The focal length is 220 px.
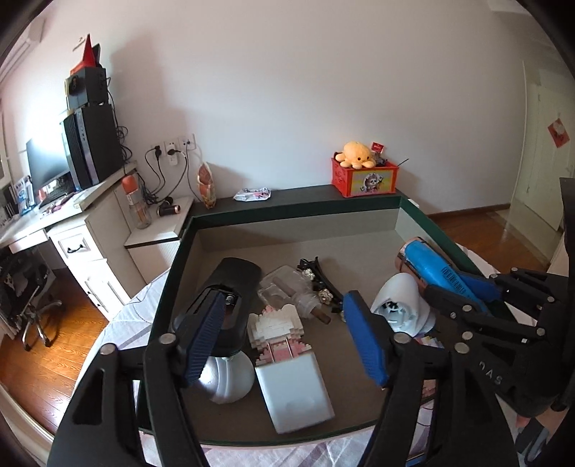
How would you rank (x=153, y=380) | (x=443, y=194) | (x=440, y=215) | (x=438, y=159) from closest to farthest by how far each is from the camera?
(x=153, y=380)
(x=438, y=159)
(x=443, y=194)
(x=440, y=215)

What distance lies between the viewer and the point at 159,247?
873 mm

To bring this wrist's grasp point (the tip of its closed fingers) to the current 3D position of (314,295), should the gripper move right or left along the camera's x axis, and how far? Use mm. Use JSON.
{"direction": "right", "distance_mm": 29}

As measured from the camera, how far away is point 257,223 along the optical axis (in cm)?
26.7

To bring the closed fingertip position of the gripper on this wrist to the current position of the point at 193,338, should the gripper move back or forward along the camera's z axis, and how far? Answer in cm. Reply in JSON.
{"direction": "back", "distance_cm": 5.6}

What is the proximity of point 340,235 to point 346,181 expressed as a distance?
846 mm

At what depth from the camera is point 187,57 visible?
75.2 cm

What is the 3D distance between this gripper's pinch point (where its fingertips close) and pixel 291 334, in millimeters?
45

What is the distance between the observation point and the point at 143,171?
3.343 ft

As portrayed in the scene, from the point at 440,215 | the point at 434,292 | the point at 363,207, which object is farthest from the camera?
the point at 440,215

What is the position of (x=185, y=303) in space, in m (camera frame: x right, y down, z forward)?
(-0.092, 0.064, 0.190)

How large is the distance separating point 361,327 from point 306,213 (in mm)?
195

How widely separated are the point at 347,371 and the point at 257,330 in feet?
0.257

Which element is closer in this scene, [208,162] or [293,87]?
[293,87]

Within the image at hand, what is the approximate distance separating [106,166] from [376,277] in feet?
3.701

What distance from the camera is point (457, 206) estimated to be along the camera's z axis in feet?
5.095

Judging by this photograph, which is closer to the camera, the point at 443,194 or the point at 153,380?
the point at 153,380

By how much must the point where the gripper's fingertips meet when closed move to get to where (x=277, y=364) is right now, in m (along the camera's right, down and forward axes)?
(-0.003, 0.049, -0.003)

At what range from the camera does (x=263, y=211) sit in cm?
26.1

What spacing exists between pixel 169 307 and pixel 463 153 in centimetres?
206.4

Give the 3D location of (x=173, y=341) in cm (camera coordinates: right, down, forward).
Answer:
(-4.1, 4.0, 7.0)

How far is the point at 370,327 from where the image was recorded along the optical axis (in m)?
0.080

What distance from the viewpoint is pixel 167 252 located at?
895 mm

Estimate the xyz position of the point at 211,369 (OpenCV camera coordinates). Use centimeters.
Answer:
(-4.5, 8.4, 11.7)

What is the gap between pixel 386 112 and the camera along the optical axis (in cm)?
106.4

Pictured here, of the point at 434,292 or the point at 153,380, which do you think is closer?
the point at 153,380

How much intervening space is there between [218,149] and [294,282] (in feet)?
3.462
